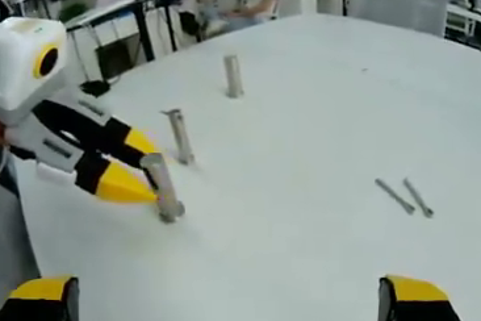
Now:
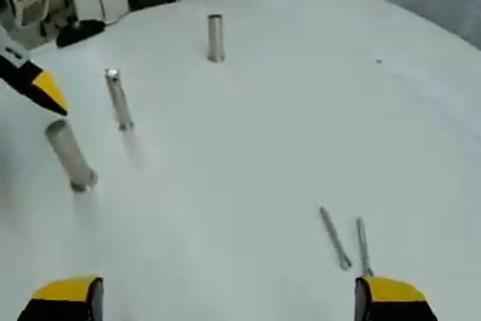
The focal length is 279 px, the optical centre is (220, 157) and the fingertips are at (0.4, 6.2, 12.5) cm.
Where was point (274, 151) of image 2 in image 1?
[322, 151]
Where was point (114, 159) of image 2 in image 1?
[192, 188]
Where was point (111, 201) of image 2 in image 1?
[206, 222]
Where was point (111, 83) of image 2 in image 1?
[175, 122]
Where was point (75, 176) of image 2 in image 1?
[165, 210]
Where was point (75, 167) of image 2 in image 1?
[167, 201]
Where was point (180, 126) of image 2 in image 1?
[236, 151]
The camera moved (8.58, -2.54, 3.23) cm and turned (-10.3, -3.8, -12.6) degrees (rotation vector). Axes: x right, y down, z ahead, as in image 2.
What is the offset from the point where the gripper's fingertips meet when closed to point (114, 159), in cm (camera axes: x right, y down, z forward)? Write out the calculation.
In image 1: (192, 188)
Lens distortion: small
With the camera's turn undone = (192, 188) rotated by (10.3, 3.8, 12.6) degrees = (210, 133)
Parallax in x = 210 - 114 = 96 px
Pixels from centre = 210 - 220 = -10 px
Depth = (focal length · move right - pixels from centre · move ahead) / parallax = (279 · 8.58 - (-10) · 3.23) / 96 = (2393.82 - (-32.3)) / 96 = 2426.12 / 96 = 25.3 cm
Right of the camera ≈ -10.0 cm
Down from the camera ≈ 0.2 cm
From the fingertips = (right, down, depth) - fingertips = (-10.0, 0.2, 25.3) - (0.4, 6.2, 12.5) = (-10.4, -6.0, 12.8) cm
Between the fingers? no
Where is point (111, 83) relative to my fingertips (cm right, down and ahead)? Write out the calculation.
In image 1: (175, 122)
Lens distortion: too large to triangulate
Estimated depth ≈ 23.4 cm
Right of the camera ≈ -10.0 cm
Down from the camera ≈ -6.8 cm
From the fingertips = (right, down, depth) - fingertips = (-10.0, -6.8, 23.4) - (0.4, 6.2, 12.5) = (-10.4, -13.0, 10.9) cm
Between the fingers? no
